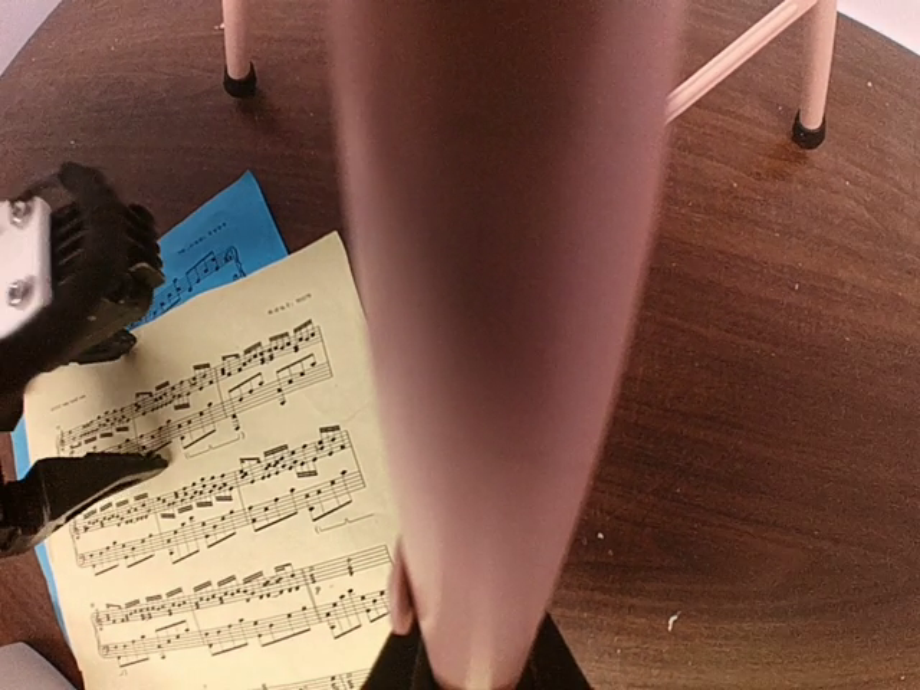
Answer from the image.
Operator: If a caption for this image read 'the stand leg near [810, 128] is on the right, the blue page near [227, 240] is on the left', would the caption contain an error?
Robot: no
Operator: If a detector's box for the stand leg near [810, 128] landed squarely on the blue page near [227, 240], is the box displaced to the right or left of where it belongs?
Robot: left
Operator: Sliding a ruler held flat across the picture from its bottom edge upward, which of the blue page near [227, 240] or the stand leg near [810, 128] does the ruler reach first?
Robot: the blue page
